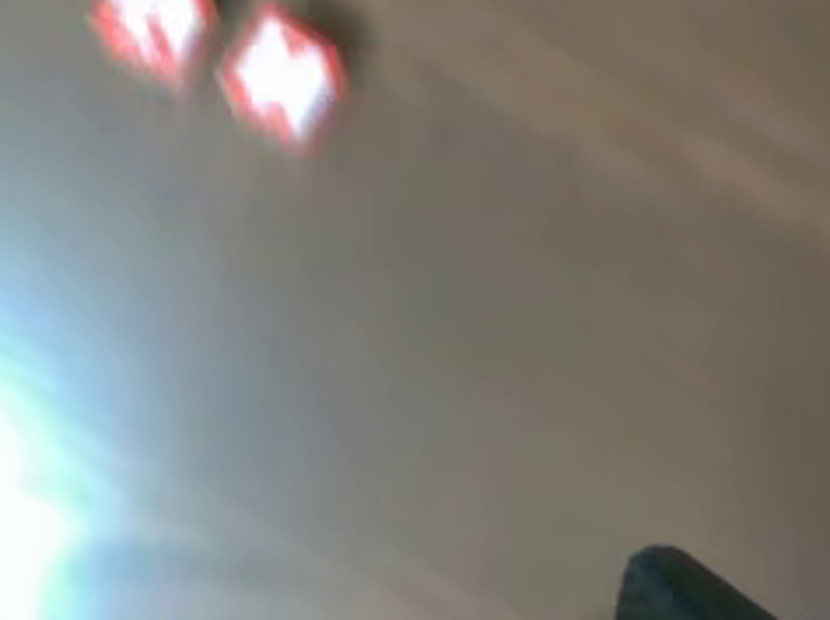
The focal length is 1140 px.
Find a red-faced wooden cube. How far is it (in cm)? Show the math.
Pixel: (285, 64)
Edge pixels: (252, 124), (315, 30)
Size in pixels = √((315 - 252)² + (124 - 30)²) = 113 px
True size ≈ 3.6 cm
Depth = focal length · true size / size in pixels = 1140 · 3.6 / 113 = 36.3 cm
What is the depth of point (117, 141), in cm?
40.4
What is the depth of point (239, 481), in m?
0.41
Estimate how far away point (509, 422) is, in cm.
40.7
